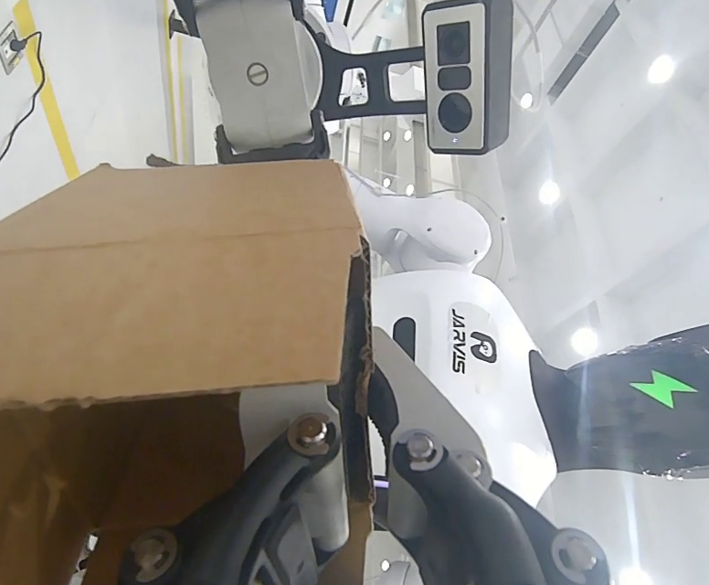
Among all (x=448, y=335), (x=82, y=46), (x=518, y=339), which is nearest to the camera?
(x=448, y=335)

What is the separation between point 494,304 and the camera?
48.2cm

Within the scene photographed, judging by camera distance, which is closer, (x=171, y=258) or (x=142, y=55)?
(x=171, y=258)

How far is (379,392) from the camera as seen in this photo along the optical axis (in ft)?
0.362

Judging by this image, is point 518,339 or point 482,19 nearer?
point 482,19

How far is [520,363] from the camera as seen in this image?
1.486 ft

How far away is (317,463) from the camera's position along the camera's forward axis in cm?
8.3

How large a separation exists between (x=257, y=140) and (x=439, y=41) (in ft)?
0.329

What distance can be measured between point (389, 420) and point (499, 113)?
176 millimetres

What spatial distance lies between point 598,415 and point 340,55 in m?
0.463

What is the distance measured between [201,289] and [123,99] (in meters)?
2.952

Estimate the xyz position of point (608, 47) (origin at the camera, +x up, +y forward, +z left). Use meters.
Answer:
(2.555, 4.586, -2.653)

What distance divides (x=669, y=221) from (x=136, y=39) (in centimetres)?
425.7

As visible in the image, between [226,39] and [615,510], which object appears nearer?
[226,39]

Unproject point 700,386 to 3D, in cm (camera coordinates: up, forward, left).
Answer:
(-9.7, 43.3, -36.6)

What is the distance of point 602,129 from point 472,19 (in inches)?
206.78

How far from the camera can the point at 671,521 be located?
314.5 cm

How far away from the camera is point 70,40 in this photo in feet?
5.947

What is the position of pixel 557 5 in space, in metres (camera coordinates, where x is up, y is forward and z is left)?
(3.276, 5.077, -2.321)

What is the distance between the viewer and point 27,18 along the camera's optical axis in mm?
1480

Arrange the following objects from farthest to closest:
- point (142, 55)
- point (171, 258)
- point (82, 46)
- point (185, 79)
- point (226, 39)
1. point (185, 79)
2. point (142, 55)
3. point (82, 46)
4. point (226, 39)
5. point (171, 258)

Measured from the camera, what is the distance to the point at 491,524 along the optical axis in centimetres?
6.9

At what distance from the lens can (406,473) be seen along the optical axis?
83 millimetres
